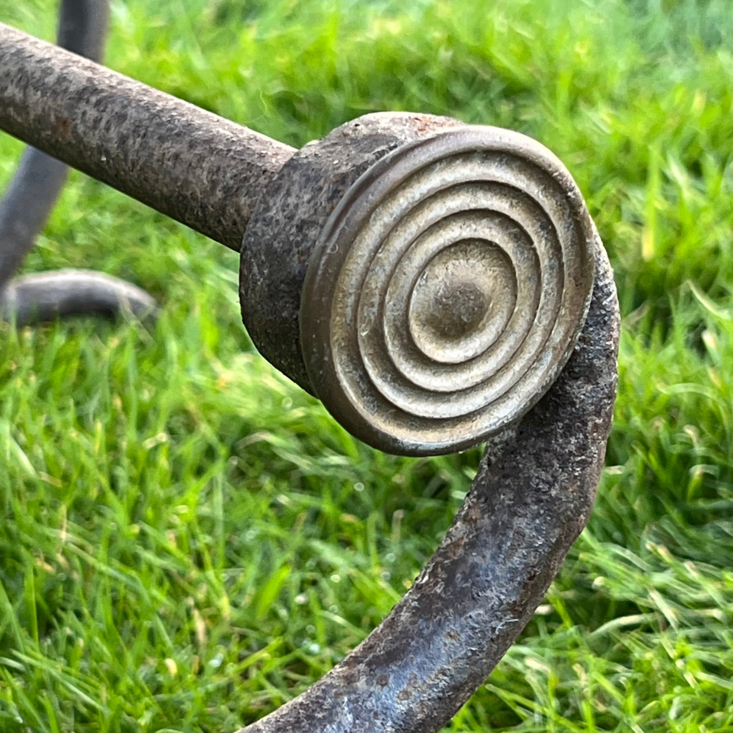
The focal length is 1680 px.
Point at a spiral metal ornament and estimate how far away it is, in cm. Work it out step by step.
Location: (448, 289)
Opposite edges: (362, 439), (533, 142)
Size in the image = √((533 − 362)² + (439 − 142)²) = 343 px
True size ≈ 4.5 cm
Distance = focal length × true size / size in the image = 1680 × 4.5 / 343 = 22.0 cm
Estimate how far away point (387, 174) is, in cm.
21.1
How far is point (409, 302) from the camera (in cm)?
21.7
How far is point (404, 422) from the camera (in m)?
0.226
